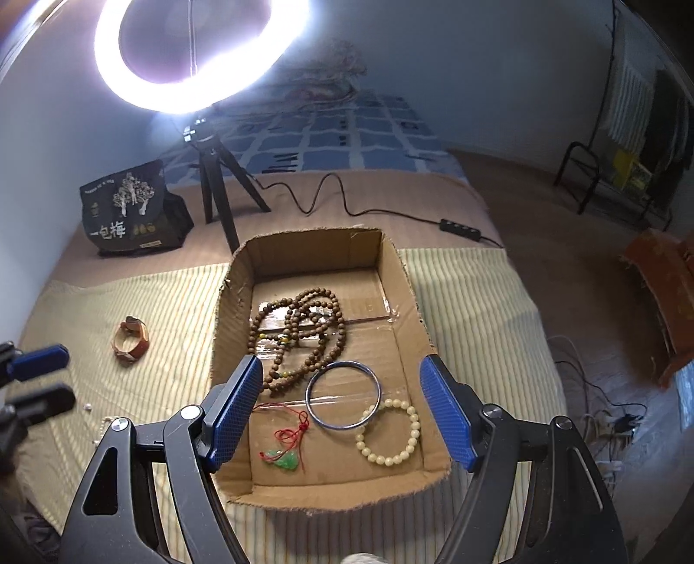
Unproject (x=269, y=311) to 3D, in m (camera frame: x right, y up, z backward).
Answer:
(-0.080, -0.026, -0.288)

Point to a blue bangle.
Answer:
(342,395)

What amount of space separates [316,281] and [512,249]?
0.876m

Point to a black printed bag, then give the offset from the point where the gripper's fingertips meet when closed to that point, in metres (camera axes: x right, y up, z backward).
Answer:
(129, 208), offset (-0.353, 0.168, -0.196)

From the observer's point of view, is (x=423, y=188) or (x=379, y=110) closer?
(x=423, y=188)

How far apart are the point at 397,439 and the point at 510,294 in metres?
0.239

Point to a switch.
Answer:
[460,228]

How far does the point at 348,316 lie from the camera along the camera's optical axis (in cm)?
28.8

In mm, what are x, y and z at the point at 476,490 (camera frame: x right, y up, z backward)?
(32, -48, -44)

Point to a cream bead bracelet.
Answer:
(388, 432)

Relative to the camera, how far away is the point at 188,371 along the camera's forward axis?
250mm

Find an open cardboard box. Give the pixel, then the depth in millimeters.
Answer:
(321, 237), 297 millimeters

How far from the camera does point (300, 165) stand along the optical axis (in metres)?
0.564

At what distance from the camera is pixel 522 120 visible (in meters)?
1.160

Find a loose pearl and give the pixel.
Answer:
(86, 407)

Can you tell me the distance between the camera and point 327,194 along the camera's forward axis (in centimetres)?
45.7

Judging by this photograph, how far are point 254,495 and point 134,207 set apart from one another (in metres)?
0.436

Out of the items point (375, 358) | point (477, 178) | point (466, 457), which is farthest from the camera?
point (477, 178)

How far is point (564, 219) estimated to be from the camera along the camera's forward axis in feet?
3.295

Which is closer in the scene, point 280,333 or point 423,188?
point 280,333

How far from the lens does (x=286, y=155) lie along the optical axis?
607 millimetres

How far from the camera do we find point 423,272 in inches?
13.04

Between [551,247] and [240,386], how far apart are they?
4.024ft
